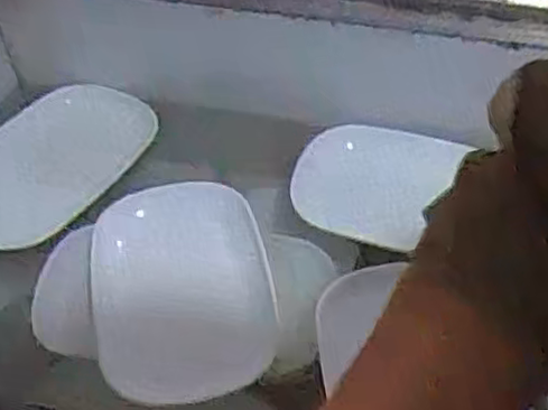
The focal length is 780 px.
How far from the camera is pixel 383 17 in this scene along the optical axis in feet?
2.072

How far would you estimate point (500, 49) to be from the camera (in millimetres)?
622

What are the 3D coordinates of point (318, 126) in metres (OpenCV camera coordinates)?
(0.042, -0.074, 0.727)

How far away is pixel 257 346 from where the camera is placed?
0.591m

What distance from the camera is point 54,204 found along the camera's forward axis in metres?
0.703

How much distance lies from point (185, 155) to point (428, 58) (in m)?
0.259

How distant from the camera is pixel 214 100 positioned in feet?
2.381

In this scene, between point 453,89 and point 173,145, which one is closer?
point 453,89

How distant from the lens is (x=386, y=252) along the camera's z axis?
62.5cm

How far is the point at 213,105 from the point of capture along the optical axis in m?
0.730

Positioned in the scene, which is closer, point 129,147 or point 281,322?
point 281,322

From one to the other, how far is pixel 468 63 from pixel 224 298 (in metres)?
0.275

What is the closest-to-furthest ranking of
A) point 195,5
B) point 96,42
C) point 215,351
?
point 215,351 → point 195,5 → point 96,42

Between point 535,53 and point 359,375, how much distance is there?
42.4cm

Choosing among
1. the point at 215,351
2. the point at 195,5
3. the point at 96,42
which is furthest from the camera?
the point at 96,42

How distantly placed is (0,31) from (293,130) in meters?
0.287

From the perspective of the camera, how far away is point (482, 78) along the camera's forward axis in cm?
63.9

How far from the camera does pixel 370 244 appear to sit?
0.627m

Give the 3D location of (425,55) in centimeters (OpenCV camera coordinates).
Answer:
(12.5, -12.4, 64.2)

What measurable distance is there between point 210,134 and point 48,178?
155 mm

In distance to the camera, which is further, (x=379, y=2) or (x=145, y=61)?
(x=145, y=61)

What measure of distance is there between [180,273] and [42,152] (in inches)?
7.44

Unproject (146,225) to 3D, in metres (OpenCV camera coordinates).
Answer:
(-0.100, 0.016, 0.615)
